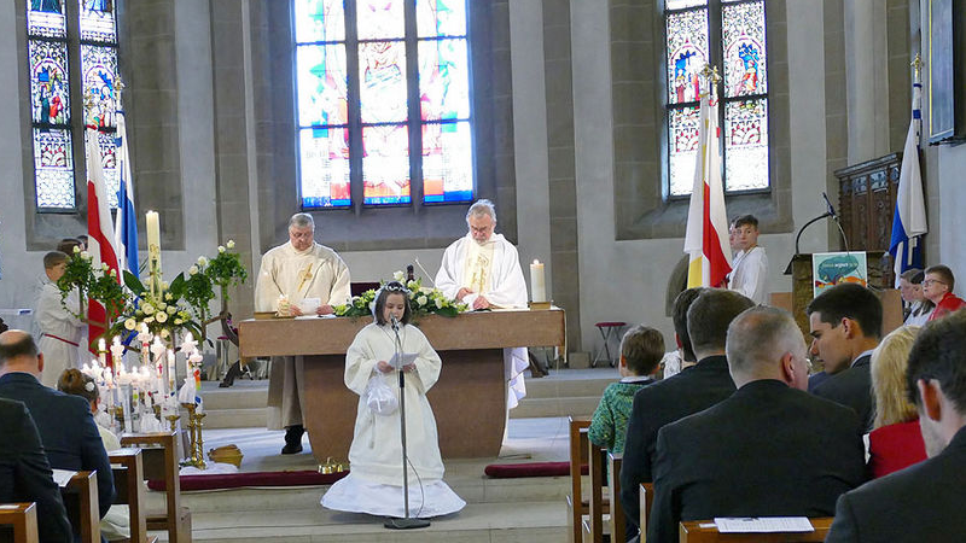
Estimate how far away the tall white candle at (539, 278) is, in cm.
882.8
